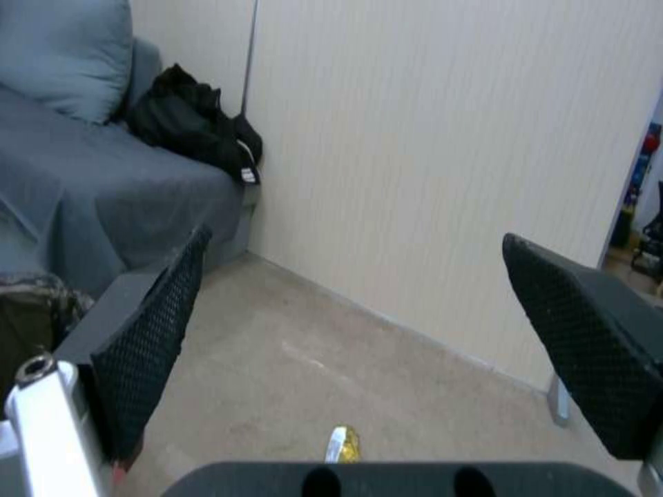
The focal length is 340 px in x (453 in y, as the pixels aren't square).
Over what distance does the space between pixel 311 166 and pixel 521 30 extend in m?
0.760

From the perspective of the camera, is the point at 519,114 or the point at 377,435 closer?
the point at 377,435

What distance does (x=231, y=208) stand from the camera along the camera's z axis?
1.168m

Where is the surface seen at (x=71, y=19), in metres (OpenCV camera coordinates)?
(-0.961, -0.639, 1.221)

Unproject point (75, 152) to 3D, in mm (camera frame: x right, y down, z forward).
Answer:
(-647, -189, 839)

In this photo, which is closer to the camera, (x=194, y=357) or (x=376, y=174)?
(x=194, y=357)

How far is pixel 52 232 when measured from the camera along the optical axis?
0.679m

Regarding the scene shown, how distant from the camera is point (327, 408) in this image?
0.815 metres

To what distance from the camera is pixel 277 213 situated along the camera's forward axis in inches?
54.16

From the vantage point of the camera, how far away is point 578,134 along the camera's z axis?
101.0 centimetres

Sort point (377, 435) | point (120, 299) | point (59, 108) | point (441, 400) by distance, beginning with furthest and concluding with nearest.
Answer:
point (59, 108) → point (441, 400) → point (377, 435) → point (120, 299)

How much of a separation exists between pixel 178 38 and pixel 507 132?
129.7cm

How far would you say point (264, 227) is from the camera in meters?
1.404

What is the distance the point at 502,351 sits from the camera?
1.170 meters

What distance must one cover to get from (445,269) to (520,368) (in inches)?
13.97

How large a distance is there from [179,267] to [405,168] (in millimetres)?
1153

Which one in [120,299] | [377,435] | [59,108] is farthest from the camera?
[59,108]

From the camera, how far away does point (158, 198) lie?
33.96 inches

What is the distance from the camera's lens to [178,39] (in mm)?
1397

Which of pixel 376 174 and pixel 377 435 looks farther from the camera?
pixel 376 174

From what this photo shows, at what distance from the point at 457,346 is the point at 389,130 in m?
0.625

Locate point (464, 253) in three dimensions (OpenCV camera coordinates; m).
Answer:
(0.447, 0.004, 1.166)

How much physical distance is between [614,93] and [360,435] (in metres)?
1.013
